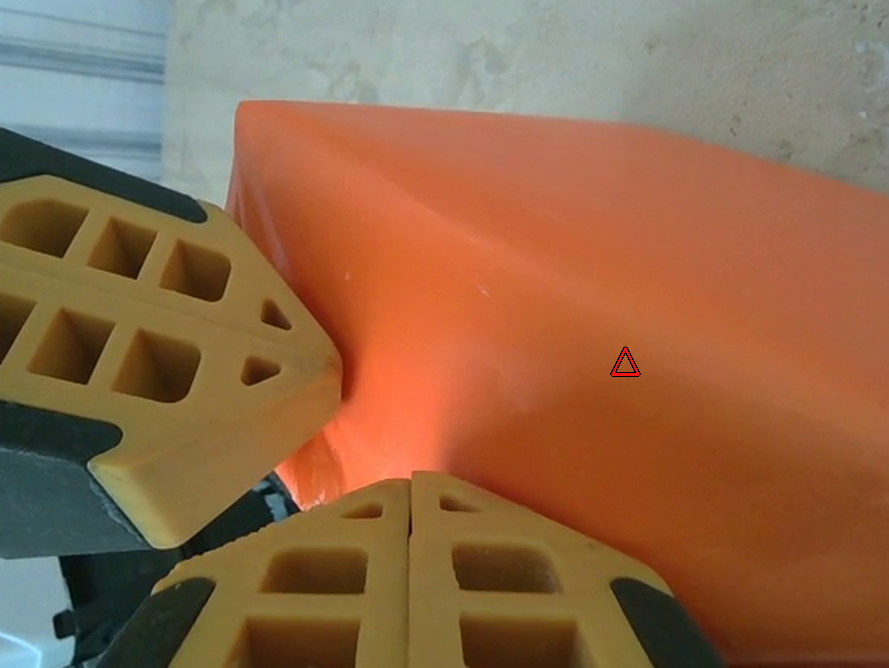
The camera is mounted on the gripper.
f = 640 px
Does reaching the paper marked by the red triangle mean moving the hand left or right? right
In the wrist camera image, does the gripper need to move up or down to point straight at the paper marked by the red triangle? up
